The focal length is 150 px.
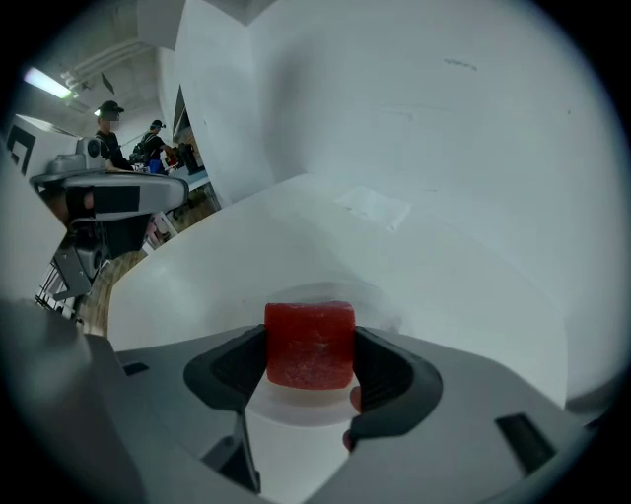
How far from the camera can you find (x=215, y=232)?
254 millimetres

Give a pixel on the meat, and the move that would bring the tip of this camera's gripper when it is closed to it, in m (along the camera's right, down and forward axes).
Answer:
(310, 345), offset (0.004, 0.005, -0.022)

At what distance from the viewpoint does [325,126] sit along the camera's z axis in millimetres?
294

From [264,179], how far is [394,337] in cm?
67.6

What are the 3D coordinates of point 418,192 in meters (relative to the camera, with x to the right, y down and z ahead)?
(0.202, -0.117, 0.247)

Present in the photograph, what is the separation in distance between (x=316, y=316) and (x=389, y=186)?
30.9 cm

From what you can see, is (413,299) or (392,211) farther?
(392,211)

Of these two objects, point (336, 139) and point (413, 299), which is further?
point (336, 139)

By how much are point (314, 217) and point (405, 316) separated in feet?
0.696

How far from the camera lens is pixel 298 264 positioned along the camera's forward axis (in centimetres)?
19.8

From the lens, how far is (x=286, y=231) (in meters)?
0.245

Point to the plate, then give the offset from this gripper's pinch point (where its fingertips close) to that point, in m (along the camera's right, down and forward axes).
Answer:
[381, 300], offset (0.082, 0.003, 0.051)

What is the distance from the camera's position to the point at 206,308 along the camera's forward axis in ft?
0.505

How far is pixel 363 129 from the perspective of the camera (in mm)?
246

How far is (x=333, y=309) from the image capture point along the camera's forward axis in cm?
9.1

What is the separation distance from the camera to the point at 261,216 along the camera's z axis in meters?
0.282

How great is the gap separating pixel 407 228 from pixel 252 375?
0.279 meters

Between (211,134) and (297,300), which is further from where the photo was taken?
(211,134)

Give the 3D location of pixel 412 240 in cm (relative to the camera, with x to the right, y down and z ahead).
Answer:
(15.5, -1.8, 21.4)
